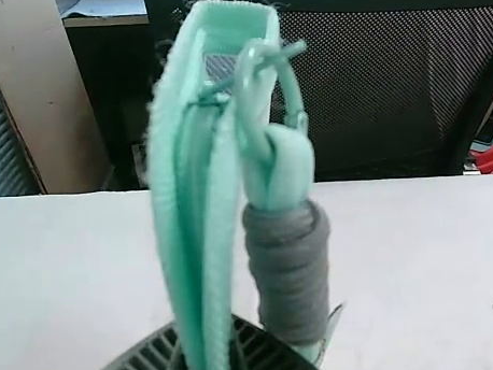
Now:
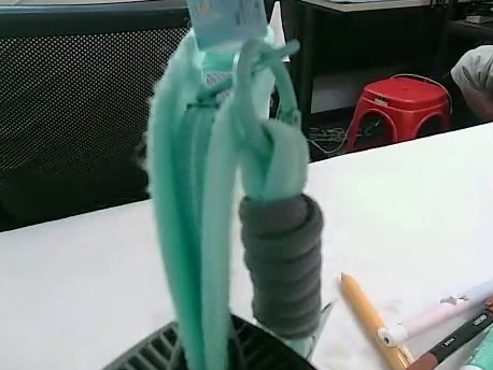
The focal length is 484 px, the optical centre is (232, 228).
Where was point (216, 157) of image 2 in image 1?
moved
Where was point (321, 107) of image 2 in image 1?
out of view
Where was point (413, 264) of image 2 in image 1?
out of view
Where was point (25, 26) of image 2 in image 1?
[288, 0]
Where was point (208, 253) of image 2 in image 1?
moved
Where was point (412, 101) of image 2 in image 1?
out of view
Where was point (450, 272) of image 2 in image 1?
out of view
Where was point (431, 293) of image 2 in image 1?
out of view
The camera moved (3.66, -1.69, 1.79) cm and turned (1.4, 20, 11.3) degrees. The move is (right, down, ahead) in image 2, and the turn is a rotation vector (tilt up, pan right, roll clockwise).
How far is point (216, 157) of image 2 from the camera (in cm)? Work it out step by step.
In image 1: it moved, so can't triangulate
Estimated depth ≈ 10.0 cm
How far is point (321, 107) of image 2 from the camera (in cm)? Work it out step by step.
In image 1: out of view, so can't triangulate
Estimated depth ≈ 239.8 cm
